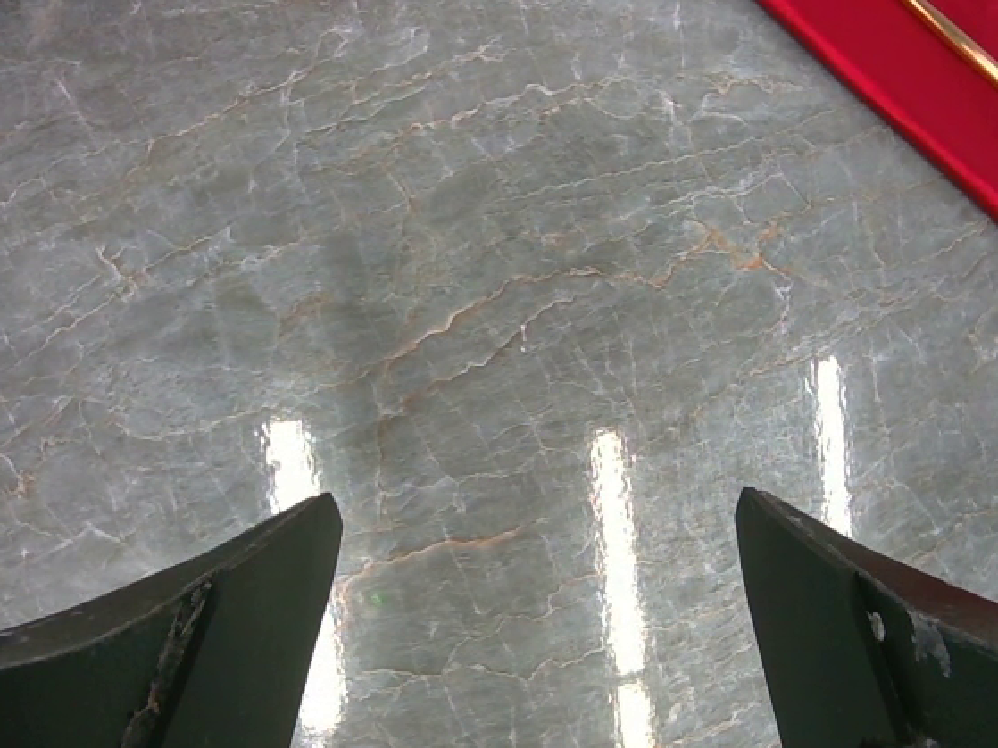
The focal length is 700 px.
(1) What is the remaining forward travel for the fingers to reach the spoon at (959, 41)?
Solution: around 28.6 cm
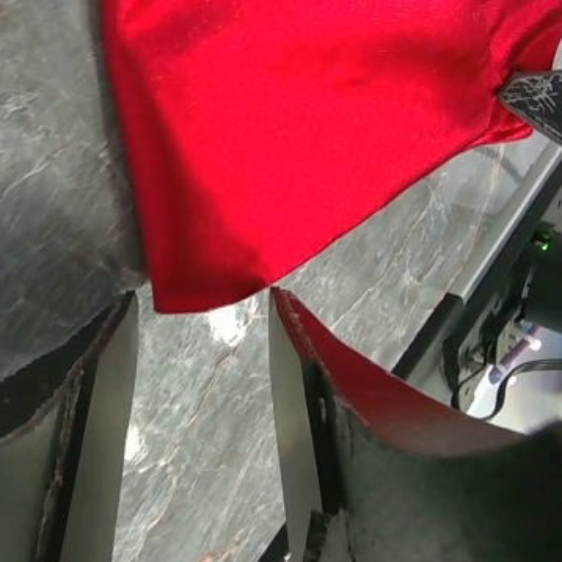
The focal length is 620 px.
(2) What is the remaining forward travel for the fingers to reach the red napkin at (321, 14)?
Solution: around 7.4 cm
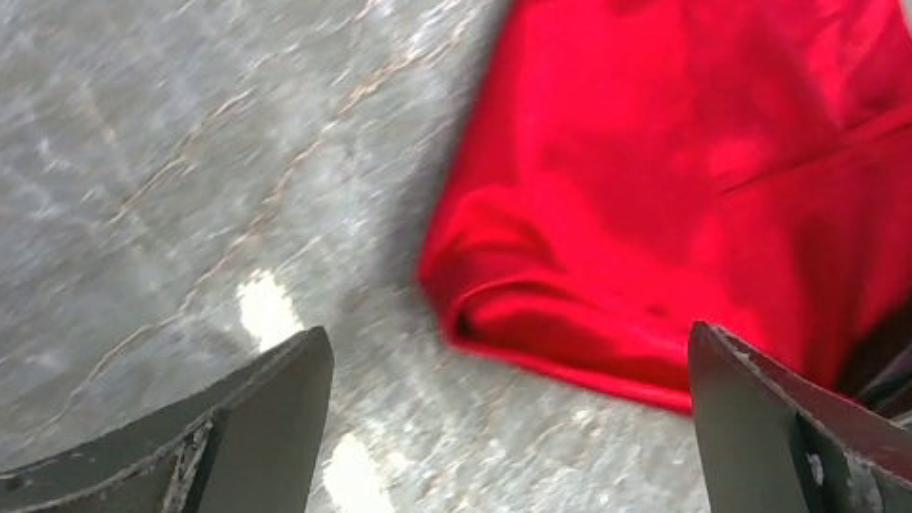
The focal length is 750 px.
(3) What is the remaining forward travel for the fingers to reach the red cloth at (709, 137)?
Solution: around 12.4 cm
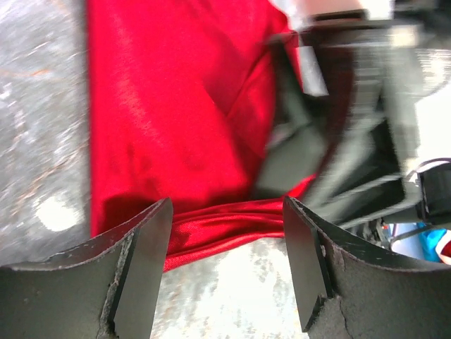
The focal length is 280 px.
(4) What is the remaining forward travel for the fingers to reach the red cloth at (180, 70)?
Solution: around 8.7 cm
